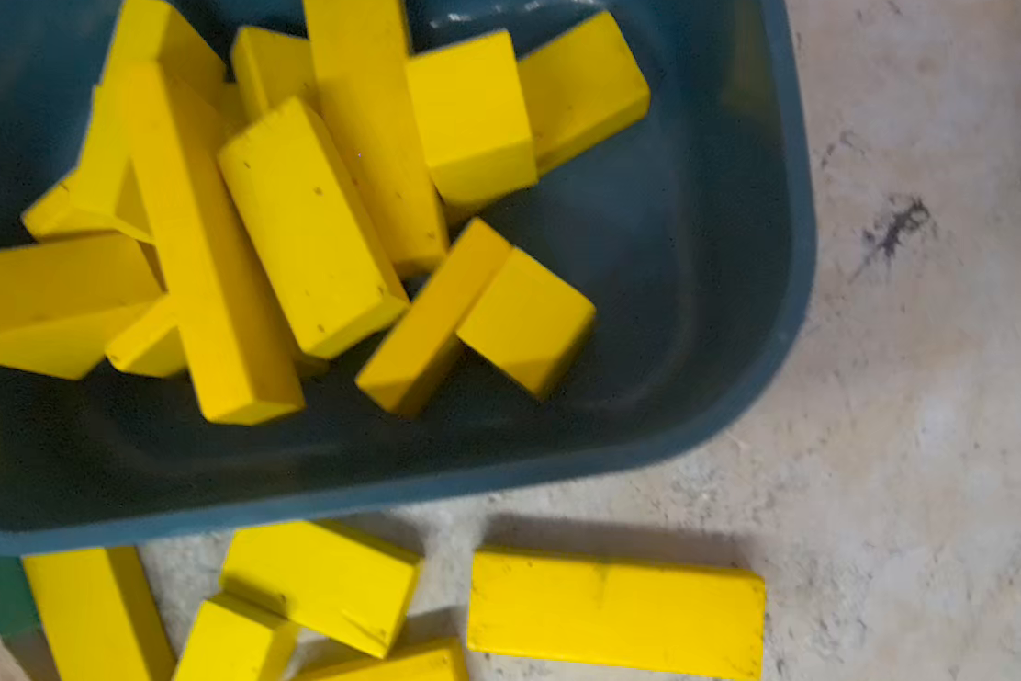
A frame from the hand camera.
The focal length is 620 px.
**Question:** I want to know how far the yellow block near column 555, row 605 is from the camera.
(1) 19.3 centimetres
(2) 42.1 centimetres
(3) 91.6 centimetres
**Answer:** 1

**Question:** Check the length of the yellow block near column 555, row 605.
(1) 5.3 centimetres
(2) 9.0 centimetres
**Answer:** 2

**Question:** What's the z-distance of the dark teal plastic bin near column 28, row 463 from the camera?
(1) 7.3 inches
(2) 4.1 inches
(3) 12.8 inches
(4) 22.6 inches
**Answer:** 1

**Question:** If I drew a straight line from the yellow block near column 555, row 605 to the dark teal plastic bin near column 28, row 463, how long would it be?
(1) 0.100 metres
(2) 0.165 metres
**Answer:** 2

